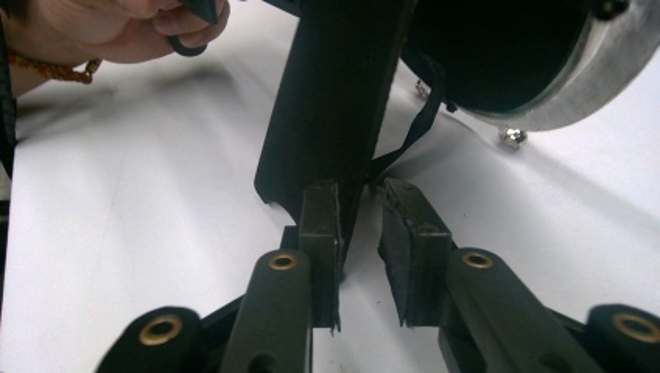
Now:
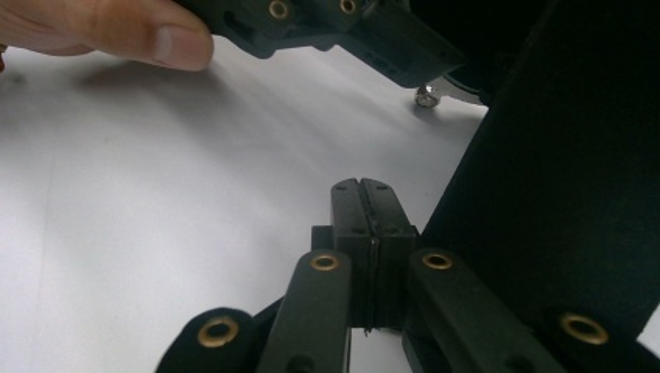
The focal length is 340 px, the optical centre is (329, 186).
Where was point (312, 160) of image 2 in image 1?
hidden
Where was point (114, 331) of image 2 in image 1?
[138, 253]
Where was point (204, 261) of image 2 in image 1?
[200, 213]
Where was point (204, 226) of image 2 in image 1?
[206, 190]
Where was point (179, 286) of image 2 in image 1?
[182, 228]
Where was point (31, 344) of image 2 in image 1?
[94, 255]
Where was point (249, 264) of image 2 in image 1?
[229, 217]
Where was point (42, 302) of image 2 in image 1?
[103, 232]
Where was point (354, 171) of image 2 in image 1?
hidden
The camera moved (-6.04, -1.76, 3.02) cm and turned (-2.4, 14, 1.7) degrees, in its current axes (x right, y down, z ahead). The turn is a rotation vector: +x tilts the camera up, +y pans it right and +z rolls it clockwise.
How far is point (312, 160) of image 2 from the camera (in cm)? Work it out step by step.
Same point in image 1: hidden, so can't triangulate
Estimated depth ≈ 15.0 cm
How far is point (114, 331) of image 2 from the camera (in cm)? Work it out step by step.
Same point in image 1: (138, 253)
Lens distortion: small
Corrected for the turn = (138, 253) rotated by (2.4, -14, -1.7) degrees = (13, 258)
Parallax in x = 13 - 114 = -101 px
Pixels from centre = 13 - 329 = -316 px
Depth = (focal length · move right - pixels from centre · move ahead) / parallax = (340 · (-6.04) - (-316) · 3.02) / (-101) = (-2053.6 - (-954.32)) / (-101) = -1099.28 / (-101) = 10.9 cm
